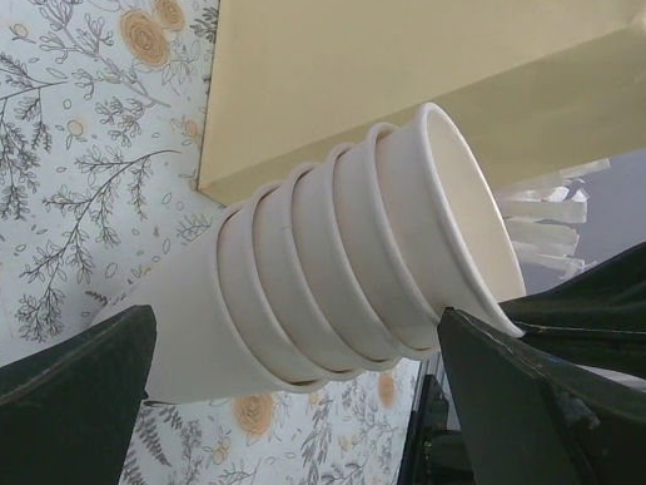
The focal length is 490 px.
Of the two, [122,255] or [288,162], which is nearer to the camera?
[122,255]

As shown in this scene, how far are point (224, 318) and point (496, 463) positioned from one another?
0.102 m

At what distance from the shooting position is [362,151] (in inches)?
6.32

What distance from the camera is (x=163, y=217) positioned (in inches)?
12.30

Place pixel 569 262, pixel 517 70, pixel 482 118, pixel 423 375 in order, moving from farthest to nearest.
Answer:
pixel 423 375 > pixel 569 262 > pixel 482 118 > pixel 517 70

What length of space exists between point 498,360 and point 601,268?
100 mm

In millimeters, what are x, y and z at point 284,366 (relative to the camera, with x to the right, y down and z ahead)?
(-14, 46, 179)

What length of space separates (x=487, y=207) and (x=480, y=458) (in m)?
0.117

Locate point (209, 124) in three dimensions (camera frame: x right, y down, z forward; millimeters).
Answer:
(-83, -86, 360)

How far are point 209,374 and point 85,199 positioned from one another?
13.5 centimetres

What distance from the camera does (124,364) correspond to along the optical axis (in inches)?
4.86

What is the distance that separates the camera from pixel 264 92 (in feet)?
1.098

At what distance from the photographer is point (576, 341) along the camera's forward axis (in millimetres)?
156

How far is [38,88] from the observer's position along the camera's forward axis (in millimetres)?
256

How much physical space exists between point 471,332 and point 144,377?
0.303 ft

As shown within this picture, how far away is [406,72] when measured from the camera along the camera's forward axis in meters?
0.270

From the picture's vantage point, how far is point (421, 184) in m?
0.141

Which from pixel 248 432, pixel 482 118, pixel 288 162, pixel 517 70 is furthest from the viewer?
pixel 248 432

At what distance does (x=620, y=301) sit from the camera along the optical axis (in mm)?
160

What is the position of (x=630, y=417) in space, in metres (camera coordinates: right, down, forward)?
(0.043, 0.024, 0.069)

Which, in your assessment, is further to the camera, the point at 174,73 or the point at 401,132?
the point at 174,73

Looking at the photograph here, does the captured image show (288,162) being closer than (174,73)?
Yes

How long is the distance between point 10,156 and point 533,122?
0.897 ft
